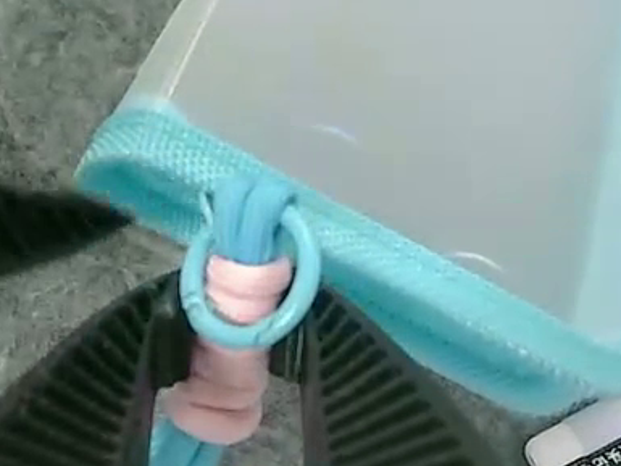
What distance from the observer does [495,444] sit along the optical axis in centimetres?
24.3

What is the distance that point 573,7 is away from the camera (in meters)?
0.242

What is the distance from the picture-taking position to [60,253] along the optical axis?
4.55 inches

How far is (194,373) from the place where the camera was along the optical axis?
126 millimetres

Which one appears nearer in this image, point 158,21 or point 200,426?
point 200,426

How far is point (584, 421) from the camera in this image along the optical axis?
246 millimetres

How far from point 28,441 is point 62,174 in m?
0.142

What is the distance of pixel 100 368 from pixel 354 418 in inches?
1.41

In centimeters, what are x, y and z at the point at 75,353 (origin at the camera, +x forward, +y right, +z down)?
(10.4, -3.4, 1.7)

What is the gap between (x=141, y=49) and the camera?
0.729 feet

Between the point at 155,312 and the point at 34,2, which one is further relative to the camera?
the point at 34,2

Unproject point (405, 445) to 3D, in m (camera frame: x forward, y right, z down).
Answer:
(0.093, 0.012, 0.026)

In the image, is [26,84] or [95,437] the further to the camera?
[26,84]

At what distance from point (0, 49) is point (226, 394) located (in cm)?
14.4

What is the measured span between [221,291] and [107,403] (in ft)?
0.094

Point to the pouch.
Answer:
(441,33)

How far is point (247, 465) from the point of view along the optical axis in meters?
0.226

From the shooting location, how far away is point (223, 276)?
119mm
